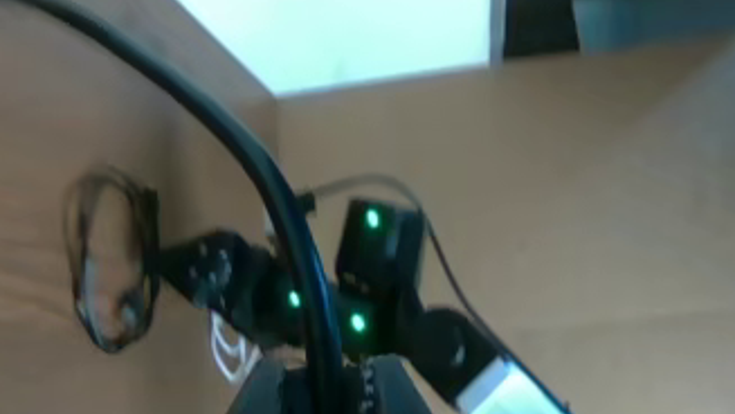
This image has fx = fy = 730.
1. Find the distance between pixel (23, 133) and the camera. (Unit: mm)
About 495 mm.
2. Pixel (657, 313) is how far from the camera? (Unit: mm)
About 1090 mm.
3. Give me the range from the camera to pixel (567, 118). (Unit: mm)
About 1139 mm.
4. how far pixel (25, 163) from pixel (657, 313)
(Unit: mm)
About 903 mm.
